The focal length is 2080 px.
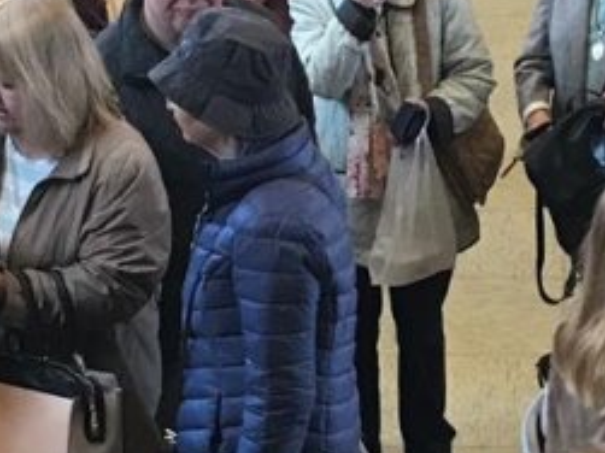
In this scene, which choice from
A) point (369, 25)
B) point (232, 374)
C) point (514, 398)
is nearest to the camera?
point (232, 374)

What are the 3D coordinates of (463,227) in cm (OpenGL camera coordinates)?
(37, 0, -470)

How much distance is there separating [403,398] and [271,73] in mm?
1760

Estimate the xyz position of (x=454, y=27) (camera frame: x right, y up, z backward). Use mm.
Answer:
(338, 442, -4605)

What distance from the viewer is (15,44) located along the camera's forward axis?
362cm

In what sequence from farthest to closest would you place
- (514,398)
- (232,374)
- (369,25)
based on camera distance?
(514,398) > (369,25) > (232,374)

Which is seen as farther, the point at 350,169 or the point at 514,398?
the point at 514,398

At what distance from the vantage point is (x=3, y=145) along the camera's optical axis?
3.86m

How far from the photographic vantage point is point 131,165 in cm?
367

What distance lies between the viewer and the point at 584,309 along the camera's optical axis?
11.5 ft

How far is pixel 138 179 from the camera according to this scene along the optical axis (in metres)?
3.67

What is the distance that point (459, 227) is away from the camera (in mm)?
4688

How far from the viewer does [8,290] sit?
3546 mm

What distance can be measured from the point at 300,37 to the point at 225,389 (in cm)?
132

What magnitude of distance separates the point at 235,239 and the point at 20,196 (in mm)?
650

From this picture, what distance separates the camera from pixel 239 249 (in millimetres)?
3320

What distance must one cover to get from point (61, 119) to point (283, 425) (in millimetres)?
692

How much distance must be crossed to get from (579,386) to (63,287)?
90 centimetres

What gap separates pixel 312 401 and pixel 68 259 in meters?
0.55

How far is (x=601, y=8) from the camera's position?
15.3 feet

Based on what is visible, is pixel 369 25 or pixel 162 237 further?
pixel 369 25

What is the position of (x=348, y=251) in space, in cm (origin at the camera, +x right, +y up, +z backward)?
(8, -4, -350)
